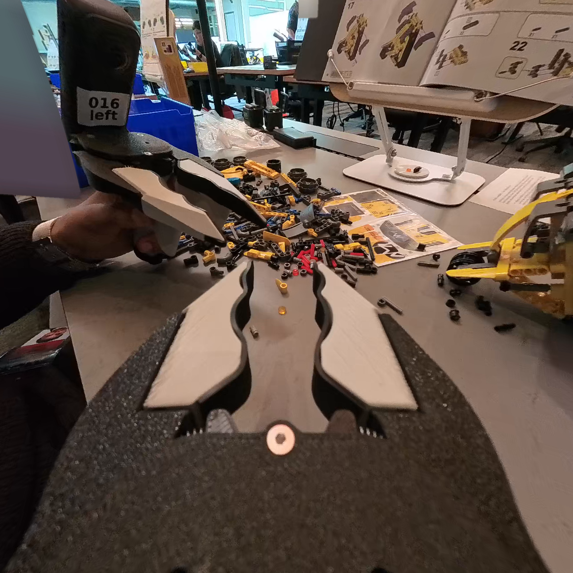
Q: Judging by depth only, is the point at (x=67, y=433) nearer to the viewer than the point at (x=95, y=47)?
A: nope
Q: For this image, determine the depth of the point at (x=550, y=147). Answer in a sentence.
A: The point at (x=550, y=147) appears at a camera distance of 271.3 cm.
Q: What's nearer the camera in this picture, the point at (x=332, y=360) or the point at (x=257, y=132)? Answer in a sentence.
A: Of the point at (x=332, y=360) and the point at (x=257, y=132), the camera is closer to the point at (x=332, y=360).
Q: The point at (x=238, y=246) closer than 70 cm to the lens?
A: yep
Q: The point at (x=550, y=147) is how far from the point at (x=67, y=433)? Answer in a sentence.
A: As the crow flies, the point at (x=67, y=433) to the point at (x=550, y=147) is 439.1 cm.
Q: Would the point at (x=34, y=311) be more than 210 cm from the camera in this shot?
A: nope
